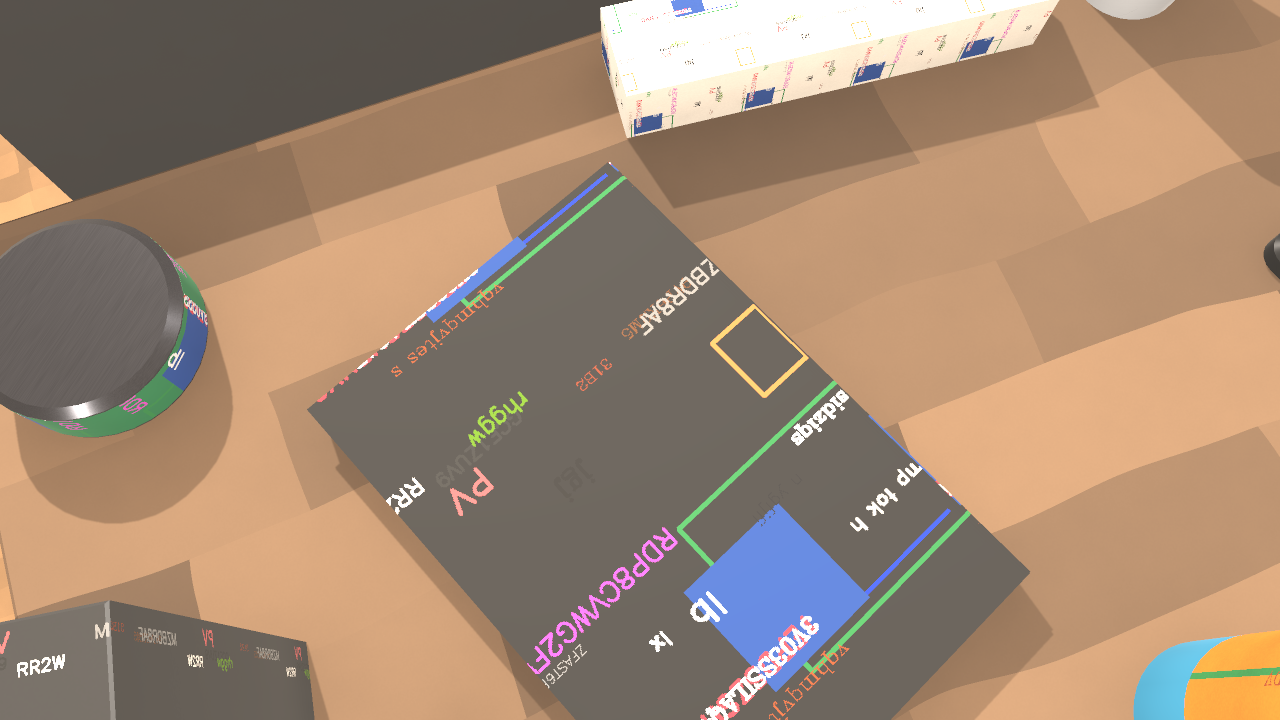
Camera-to-spot at (595, 8) range? (Unit: centimetres) Roughly is fine.
71 centimeters

For this image, determine the depth of the can at (96, 328). (Unit: centimetres) Roughly is fine.
42 centimeters

please estimate depth for the book at (663, 484)
(Unit: centimetres) Roughly is fine.
42 centimeters

So how far is the book at (663, 484) from the can at (96, 328)? (Unit: centimetres) Roughly is fine.
23 centimeters

What distance is the spot at (404, 673) from the camera at? (Unit: centimetres) Roughly is fine.
42 centimeters

Q: distance between the spot at (26, 608) and the spot at (838, 663)? (Unit: centimetres) Roughly is fine.
31 centimeters

Kindly provide the distance between the spot at (404, 673) and the spot at (519, 474). (Unit: centimetres) Roughly is fine.
9 centimeters

Estimate the camera's range to the spot at (519, 474). (Unit: centimetres) Roughly is fine.
42 centimeters

